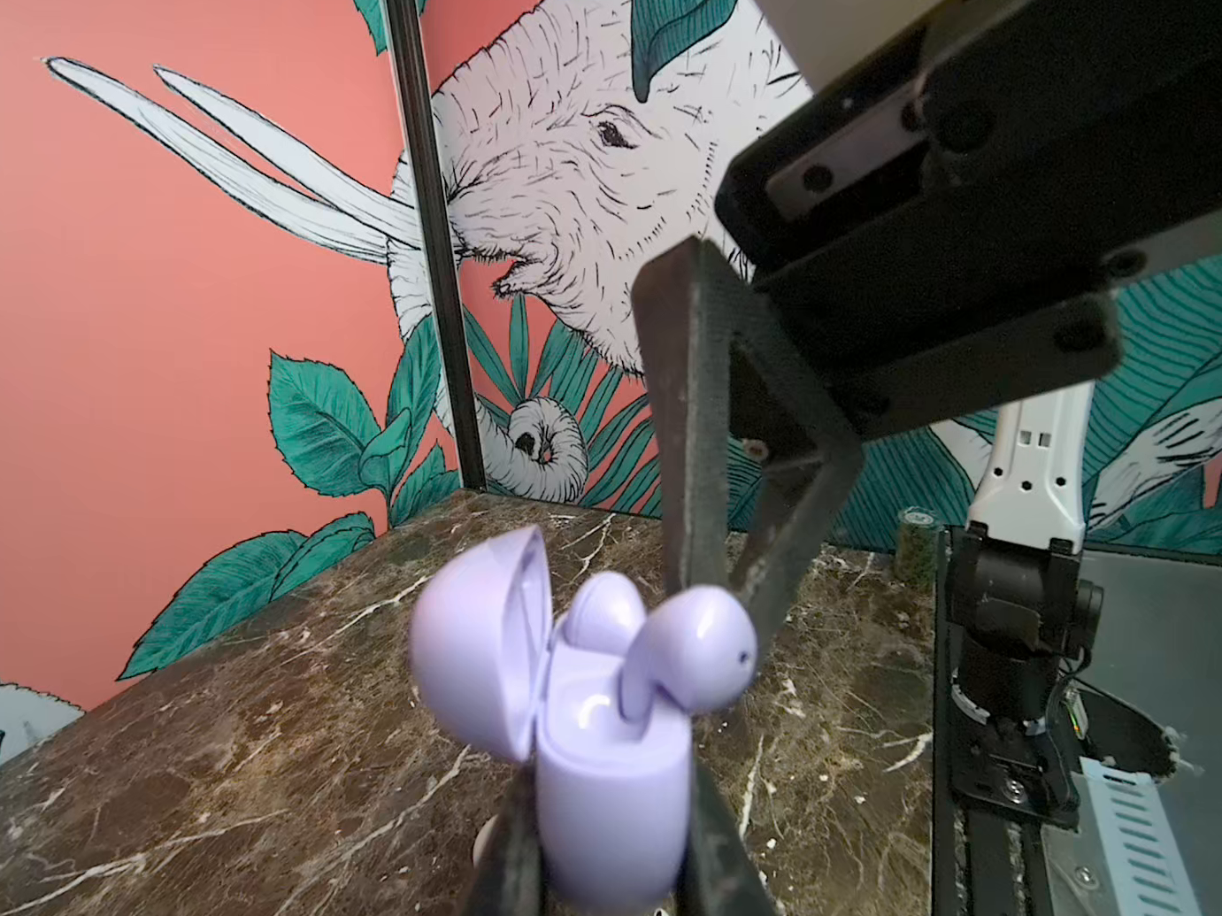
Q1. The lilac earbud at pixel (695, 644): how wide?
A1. 0.7 inches

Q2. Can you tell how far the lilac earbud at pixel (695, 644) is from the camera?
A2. 3.1 inches

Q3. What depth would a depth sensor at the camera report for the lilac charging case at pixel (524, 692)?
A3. 3.1 inches

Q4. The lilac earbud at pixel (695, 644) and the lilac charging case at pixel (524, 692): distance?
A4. 0.9 inches

